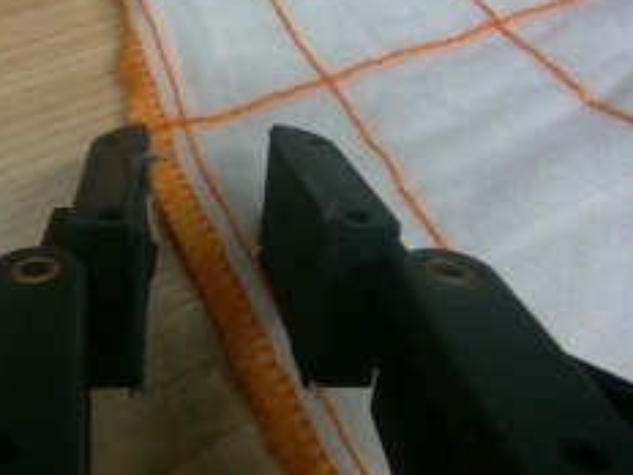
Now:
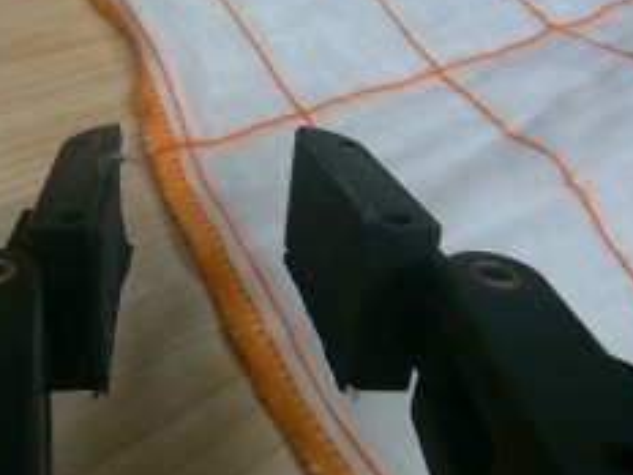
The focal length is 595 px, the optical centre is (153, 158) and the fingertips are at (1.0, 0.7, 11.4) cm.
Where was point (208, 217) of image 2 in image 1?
[204, 212]
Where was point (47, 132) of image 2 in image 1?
[13, 109]
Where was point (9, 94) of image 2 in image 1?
out of view
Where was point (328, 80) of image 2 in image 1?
[359, 38]
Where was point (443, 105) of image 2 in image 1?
[504, 66]
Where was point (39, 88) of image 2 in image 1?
[5, 55]
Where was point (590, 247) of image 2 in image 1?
out of view
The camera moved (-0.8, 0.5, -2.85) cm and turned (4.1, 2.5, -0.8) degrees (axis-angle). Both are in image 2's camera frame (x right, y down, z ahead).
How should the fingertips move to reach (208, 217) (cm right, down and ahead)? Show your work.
Match in image 1: (204, 212)
Lens distortion: small
Without the rotation = (204, 212) rotated by (-4.1, -2.5, 0.8) degrees = (177, 256)
Shift in y = 256 − 217 = 39 px
Pixels from centre = 256 − 158 = 98 px
Depth = (focal length × move down − pixels from centre × move ahead) ÷ shift = (595 × 0.5 − 98 × (-2.85)) ÷ 39 = (297.5 − (-279.3)) ÷ 39 = 576.8 ÷ 39 = 14.8 cm
Right of the camera = (x − centre x) × depth ÷ focal length = (208 − 153) × 14.8 ÷ 595 = 1.4 cm
Down from the camera = (y − centre y) × depth ÷ focal length = (217 − 158) × 14.8 ÷ 595 = 1.5 cm
Offset = (right, down, depth) − fingertips = (1.4, 1.5, 14.8) − (1.0, 0.7, 11.4) = (0.4, 0.8, 3.4) cm
If I closed now, would that point be between the fingertips? no
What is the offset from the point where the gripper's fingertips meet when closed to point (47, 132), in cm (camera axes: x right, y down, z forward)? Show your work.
Match in image 1: (13, 109)
Lens distortion: small
Without the rotation = (13, 109) rotated by (-4.1, -2.5, 0.8) degrees = (-14, 149)
Shift in x = -14 − 47 = -61 px
Pixels from centre = -14 − 153 = -167 px
Depth = (focal length × move right − pixels from centre × move ahead) ÷ shift = (595 × (-0.8) − (-167) × (-2.85)) ÷ (-61) = (-476 − 475.95) ÷ (-61) = -951.95 ÷ (-61) = 15.6 cm
Right of the camera = (x − centre x) × depth ÷ focal length = (47 − 153) × 15.6 ÷ 595 = -2.8 cm
Down from the camera = (y − centre y) × depth ÷ focal length = (132 − 158) × 15.6 ÷ 595 = -0.7 cm
Offset = (right, down, depth) − fingertips = (-2.8, -0.7, 15.6) − (1.0, 0.7, 11.4) = (-3.8, -1.4, 4.2) cm
If I closed now, would that point be between the fingertips? no
